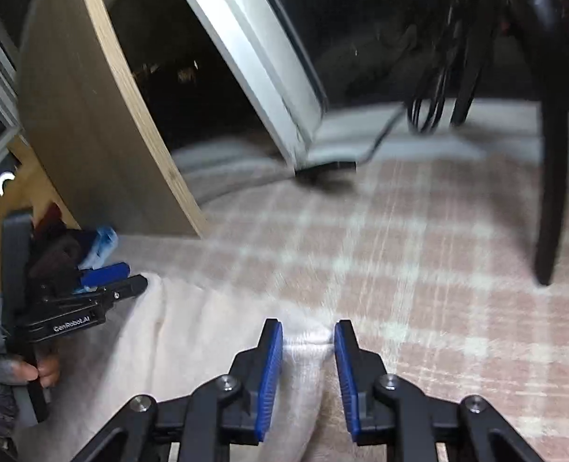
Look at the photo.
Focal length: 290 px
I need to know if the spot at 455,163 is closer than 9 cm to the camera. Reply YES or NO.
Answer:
NO
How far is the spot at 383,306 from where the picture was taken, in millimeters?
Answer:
Roughly 152 mm from the viewpoint.
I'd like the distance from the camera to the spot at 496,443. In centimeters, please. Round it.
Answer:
4 cm, roughly.
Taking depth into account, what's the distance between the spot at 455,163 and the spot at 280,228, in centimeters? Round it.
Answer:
15 cm or so.
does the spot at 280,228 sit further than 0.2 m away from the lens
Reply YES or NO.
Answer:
YES
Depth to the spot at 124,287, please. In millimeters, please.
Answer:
239 mm from the camera.
